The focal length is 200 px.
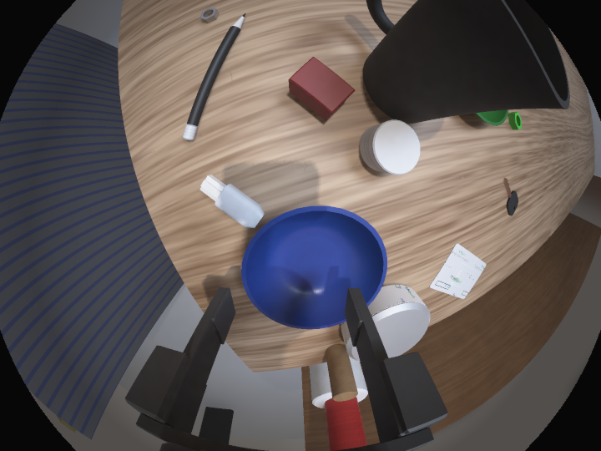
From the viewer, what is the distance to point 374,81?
3.74 inches

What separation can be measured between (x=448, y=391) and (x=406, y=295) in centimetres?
41.8

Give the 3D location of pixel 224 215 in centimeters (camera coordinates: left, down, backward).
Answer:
(5.5, -0.7, -13.8)

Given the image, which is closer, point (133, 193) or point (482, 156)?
point (482, 156)

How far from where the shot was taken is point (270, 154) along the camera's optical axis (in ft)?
0.409

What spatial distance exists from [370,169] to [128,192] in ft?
1.901

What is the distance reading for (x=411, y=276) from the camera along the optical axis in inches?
6.41

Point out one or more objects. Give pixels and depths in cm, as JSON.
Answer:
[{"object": "block", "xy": [320, 88], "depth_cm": 9.0}, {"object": "plug", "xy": [233, 202], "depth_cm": 12.3}, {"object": "bowl", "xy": [312, 266], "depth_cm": 14.9}, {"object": "pen", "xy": [210, 79], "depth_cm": 9.8}, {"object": "mug", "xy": [441, 83], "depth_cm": 5.3}, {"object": "cylinder", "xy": [391, 147], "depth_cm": 10.1}]

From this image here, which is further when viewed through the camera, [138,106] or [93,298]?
[93,298]

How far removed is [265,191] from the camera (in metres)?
0.133

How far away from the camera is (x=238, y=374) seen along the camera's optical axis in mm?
1162

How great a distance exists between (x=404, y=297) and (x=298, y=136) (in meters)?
0.148

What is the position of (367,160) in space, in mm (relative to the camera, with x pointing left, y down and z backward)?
(-44, -42, -119)

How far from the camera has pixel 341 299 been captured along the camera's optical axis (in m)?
0.148

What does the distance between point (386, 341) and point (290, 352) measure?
10.8 centimetres

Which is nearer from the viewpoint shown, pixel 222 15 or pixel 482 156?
pixel 222 15

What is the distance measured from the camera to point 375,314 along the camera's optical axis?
136mm

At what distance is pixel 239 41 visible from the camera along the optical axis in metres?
0.094
